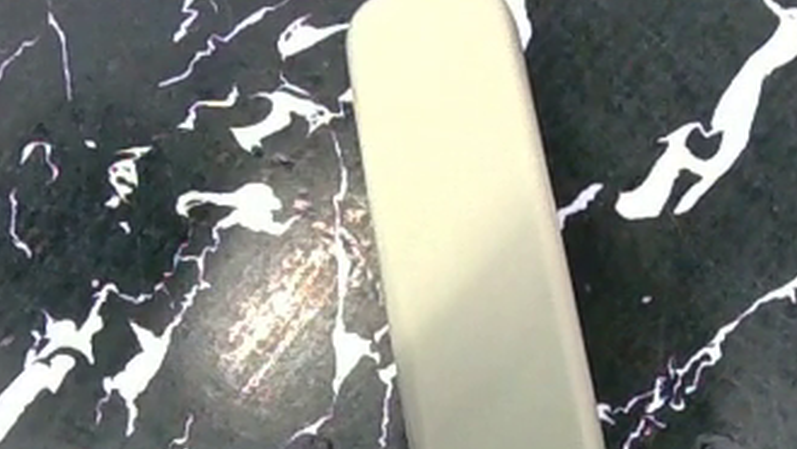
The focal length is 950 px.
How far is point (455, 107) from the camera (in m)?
0.145
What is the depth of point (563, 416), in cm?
13.6
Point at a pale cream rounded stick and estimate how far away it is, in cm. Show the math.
Location: (498, 401)
Endpoints: (390, 327), (570, 292)
Size in pixels = sqrt((570 - 390)^2 + (327 - 292)^2) = 183 px
Physical size: about 2.7 cm
Distance = focal length * physical size / size in pixels = 950 * 2.7 / 183 = 14.0 cm
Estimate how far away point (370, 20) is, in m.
0.149
